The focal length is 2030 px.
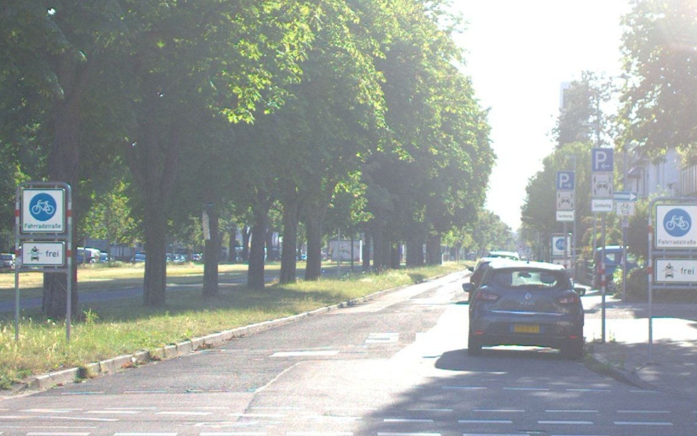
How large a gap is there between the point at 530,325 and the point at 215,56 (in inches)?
515

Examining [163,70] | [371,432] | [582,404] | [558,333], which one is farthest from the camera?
[163,70]

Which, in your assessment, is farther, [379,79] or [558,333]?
[379,79]

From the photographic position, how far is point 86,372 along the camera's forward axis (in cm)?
2511

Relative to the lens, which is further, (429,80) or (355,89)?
(429,80)

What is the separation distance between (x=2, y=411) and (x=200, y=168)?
3646 centimetres

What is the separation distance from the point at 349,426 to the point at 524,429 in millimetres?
1519

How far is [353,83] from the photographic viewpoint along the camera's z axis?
59.4m

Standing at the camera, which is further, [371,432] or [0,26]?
[0,26]

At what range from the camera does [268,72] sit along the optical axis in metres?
42.9

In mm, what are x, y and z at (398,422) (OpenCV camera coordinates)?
(448, 1811, 18139)

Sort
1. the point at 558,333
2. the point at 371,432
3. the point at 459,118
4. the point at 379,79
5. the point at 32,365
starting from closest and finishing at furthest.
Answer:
the point at 371,432, the point at 32,365, the point at 558,333, the point at 379,79, the point at 459,118

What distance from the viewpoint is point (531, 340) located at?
29.9 metres

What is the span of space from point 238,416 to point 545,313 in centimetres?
1188

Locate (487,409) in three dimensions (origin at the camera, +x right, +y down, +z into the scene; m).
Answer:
(1.37, 1.86, 19.96)

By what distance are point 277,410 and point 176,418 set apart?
1397 mm

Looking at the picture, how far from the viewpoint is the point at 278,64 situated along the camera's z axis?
4704cm

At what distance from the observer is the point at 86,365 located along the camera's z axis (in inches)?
1010

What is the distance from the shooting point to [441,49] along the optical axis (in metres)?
69.6

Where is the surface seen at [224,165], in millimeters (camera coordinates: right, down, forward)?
(-3356, -1426, 55224)

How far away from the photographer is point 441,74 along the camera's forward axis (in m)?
69.5

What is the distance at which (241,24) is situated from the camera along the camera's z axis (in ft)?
136

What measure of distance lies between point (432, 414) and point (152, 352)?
36.2ft
